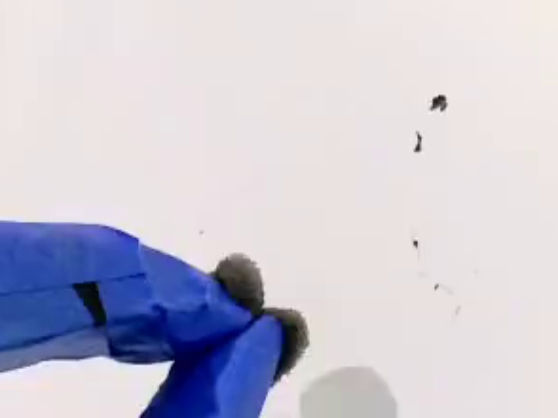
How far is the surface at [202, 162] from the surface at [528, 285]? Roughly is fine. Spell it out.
ten centimetres
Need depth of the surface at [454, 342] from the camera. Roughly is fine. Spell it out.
fifteen centimetres
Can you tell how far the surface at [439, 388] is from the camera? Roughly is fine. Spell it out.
fifteen centimetres
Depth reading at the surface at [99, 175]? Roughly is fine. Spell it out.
twenty-four centimetres
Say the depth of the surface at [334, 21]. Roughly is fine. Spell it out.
twenty centimetres
